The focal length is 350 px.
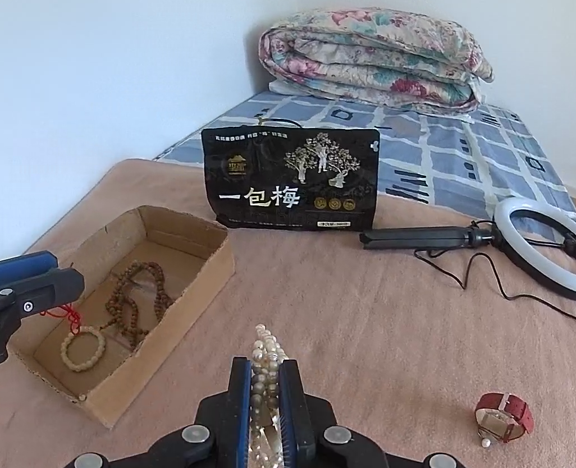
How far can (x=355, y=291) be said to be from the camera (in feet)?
1.333

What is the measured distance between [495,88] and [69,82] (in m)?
1.548

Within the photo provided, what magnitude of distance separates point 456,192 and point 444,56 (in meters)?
0.519

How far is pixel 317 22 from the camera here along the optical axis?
0.930 meters

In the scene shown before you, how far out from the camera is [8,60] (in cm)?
36.8

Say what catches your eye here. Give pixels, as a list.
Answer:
- pale bead bracelet (82, 348)
- pearl necklace (267, 353)
- red-strap watch (504, 417)

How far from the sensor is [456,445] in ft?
0.812

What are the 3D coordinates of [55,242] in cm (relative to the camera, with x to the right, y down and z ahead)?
(-39.1, 0.4, 48.9)

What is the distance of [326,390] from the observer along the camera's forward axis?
11.95 inches

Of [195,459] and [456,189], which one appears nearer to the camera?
[195,459]

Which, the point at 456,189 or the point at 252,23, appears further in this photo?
the point at 252,23

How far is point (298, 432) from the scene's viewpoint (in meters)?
0.071

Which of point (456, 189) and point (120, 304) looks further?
point (456, 189)

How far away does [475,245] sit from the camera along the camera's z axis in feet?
1.517

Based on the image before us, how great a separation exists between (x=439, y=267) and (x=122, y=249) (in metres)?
0.437

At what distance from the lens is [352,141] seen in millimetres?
429

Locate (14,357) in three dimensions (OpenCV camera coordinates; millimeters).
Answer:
(-344, 146, 313)

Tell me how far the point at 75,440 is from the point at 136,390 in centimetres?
8.7
